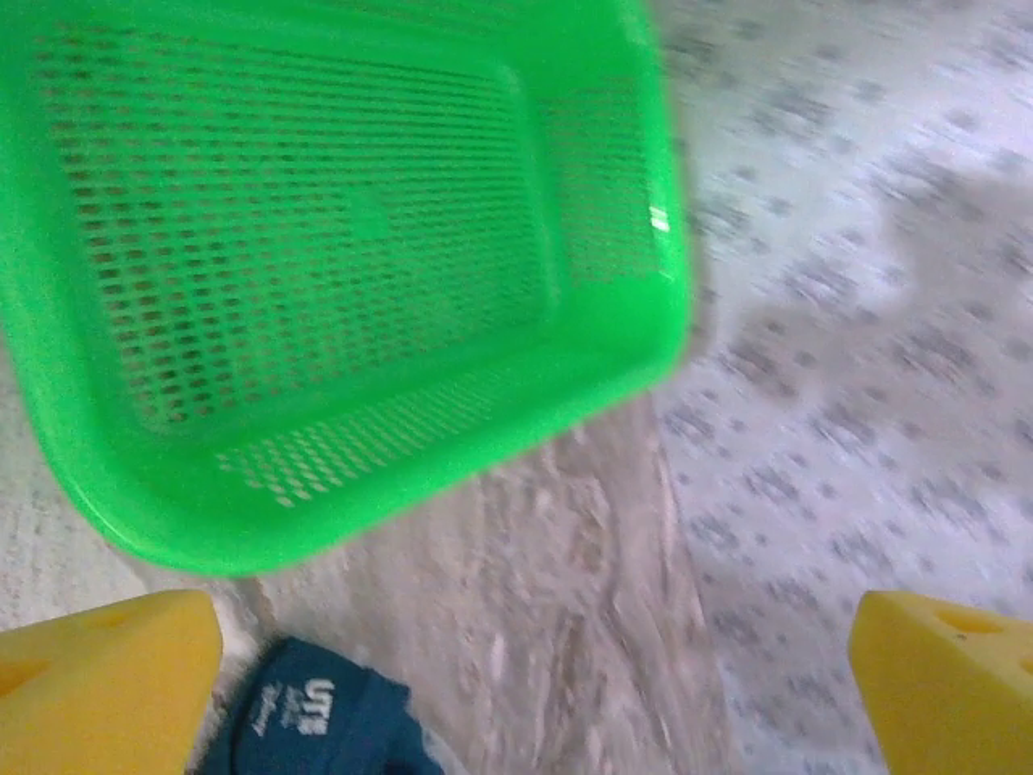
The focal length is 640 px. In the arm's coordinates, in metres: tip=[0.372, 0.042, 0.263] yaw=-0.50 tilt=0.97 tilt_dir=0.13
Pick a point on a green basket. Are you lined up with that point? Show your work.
Green basket: pixel (334, 251)
Going straight down, the gripper lands at: (155, 524)
Error right in the picture: about 0.115 m
Error up in the picture: about 0.124 m
Picture right, in the arm's axes = (cos(yaw), sin(yaw)) = (cos(-0.50), sin(-0.50)) = (0.878, -0.479)
Picture up, in the arm's axes = (-sin(yaw), cos(yaw)) = (0.479, 0.878)
Move = error right * picture right + error up * picture up = 0.115 * (0.878, -0.479) + 0.124 * (0.479, 0.878) = (0.160, 0.054) m
Goal = tip + move = (0.372, 0.042) + (0.160, 0.054) = (0.532, 0.096) m
Length of the move = sqrt(0.160^2 + 0.054^2) = 0.169 m
Lined up (within 0.02 m)? 0.169 >= 0.02, so no
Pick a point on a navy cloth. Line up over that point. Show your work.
Navy cloth: pixel (313, 714)
Going straight down, the gripper lands at: (155, 524)
Error right in the picture: about 0.092 m
Error up in the picture: about -0.105 m
Picture right, in the arm's axes = (cos(yaw), sin(yaw)) = (cos(-0.50), sin(-0.50)) = (0.878, -0.479)
Picture up, in the arm's axes = (-sin(yaw), cos(yaw)) = (0.479, 0.878)
Move = error right * picture right + error up * picture up = 0.092 * (0.878, -0.479) + (-0.105) * (0.479, 0.878) = (0.030, -0.136) m
Goal = tip + move = (0.372, 0.042) + (0.030, -0.136) = (0.402, -0.094) m
Length of the move = sqrt(0.030^2 + (-0.136)^2) = 0.139 m
Lined up before the move (within 0.02 m)? 0.139 >= 0.02, so no
